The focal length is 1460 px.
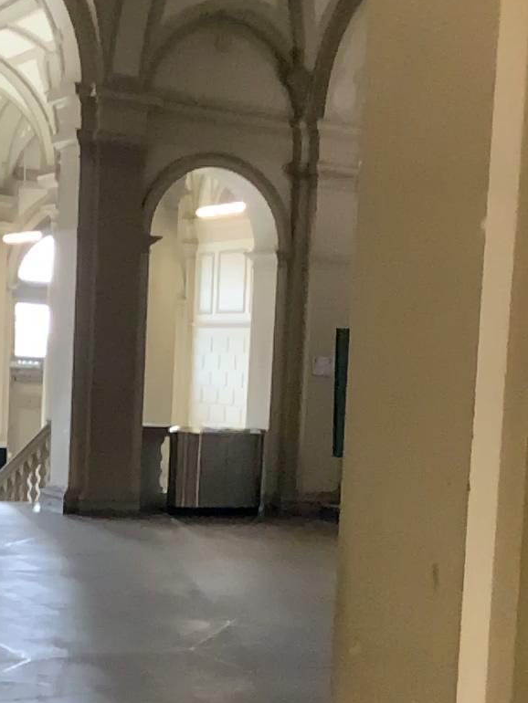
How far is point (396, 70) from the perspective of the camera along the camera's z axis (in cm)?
395

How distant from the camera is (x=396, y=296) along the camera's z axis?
3895mm

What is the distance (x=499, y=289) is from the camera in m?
3.71

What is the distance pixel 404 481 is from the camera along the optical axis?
151 inches
